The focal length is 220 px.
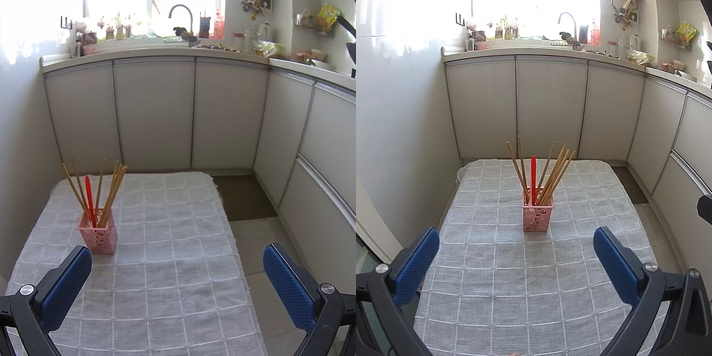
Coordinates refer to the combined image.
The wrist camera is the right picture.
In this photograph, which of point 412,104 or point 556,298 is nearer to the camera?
point 556,298

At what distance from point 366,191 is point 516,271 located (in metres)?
0.46

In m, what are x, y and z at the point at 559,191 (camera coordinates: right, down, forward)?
(0.082, 0.044, 0.606)

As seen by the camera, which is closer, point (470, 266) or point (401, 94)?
point (470, 266)

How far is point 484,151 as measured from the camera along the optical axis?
3.683 ft

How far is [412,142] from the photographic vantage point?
0.60m

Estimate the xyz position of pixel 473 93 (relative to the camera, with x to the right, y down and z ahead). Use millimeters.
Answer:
(-321, -460, 897)

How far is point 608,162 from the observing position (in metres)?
1.24

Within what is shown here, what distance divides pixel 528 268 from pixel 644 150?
100.4cm

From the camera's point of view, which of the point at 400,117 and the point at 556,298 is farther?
the point at 400,117

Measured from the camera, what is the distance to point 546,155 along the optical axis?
116.6 cm

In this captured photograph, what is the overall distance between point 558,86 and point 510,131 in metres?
0.38

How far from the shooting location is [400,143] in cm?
52.0

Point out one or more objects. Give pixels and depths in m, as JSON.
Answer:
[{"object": "red utensil", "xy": [534, 178], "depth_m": 0.444}, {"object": "grey checked tablecloth", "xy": [532, 287], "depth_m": 0.348}, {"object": "pink perforated holder", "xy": [536, 215], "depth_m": 0.442}]

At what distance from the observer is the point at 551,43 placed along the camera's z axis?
107.3 cm

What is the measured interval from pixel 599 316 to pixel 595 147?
1020 mm

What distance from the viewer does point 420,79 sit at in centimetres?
58.4

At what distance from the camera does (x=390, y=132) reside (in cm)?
45.7
